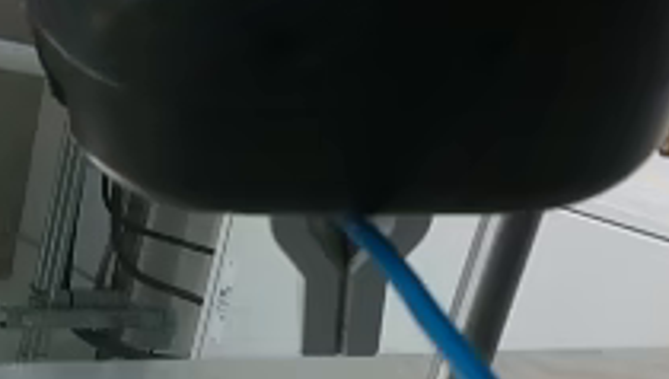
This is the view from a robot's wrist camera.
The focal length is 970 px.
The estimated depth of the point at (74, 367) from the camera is 0.29 metres.
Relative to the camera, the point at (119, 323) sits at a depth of 2.05 metres.
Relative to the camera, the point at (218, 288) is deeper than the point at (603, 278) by 0.49 metres.
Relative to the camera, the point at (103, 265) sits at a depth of 2.07 metres.
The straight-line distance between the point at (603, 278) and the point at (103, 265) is 1.21 metres.
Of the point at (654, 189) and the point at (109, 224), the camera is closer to the point at (654, 189).
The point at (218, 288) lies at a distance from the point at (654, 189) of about 0.73 metres.
